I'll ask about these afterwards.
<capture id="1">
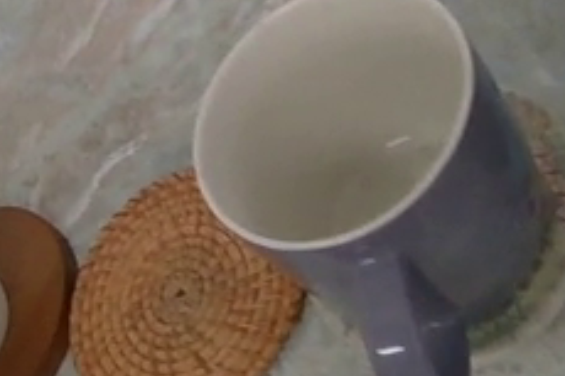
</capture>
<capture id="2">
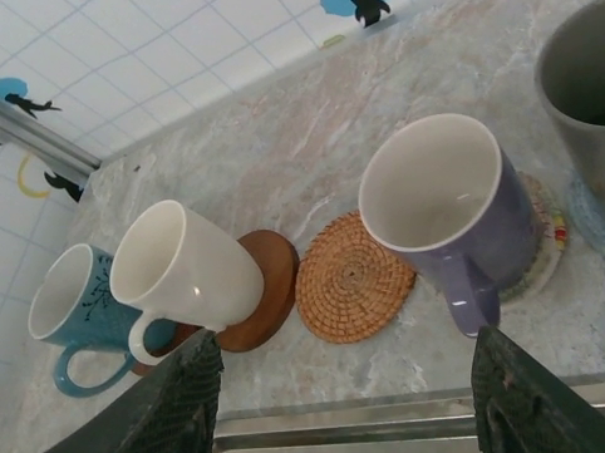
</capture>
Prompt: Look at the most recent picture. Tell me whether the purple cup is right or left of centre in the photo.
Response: right

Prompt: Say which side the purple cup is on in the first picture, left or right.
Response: right

